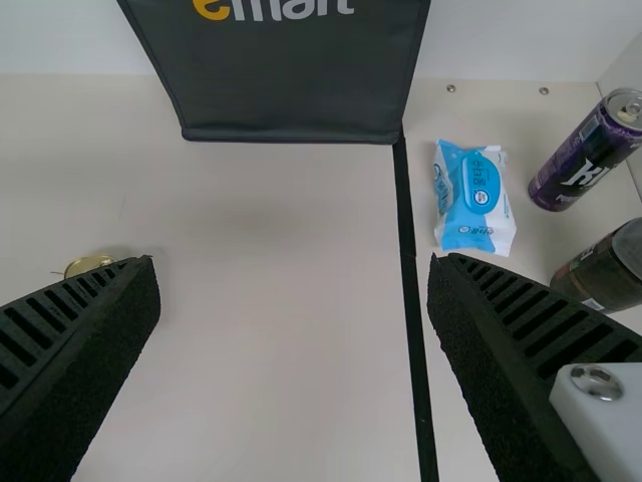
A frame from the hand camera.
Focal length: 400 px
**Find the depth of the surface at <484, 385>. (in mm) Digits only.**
79

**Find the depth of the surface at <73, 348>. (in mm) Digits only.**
76

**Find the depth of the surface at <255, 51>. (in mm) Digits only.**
417

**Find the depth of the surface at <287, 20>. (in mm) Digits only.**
384

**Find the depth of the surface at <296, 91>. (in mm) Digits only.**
466

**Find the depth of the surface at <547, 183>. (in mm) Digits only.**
473

